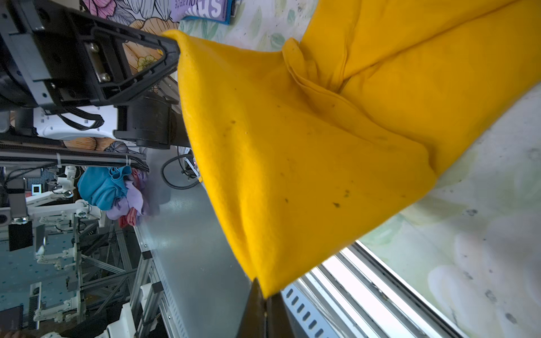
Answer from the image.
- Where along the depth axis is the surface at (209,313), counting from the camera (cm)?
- About 40.9cm.
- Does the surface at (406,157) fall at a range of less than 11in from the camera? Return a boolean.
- True
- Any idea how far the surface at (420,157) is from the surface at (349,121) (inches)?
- ~2.7in
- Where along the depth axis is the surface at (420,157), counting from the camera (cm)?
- Around 15.7cm.
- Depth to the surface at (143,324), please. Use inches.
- The surface at (143,324) sits about 25.9in away.
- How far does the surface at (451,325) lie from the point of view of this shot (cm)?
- Around 16.2cm.
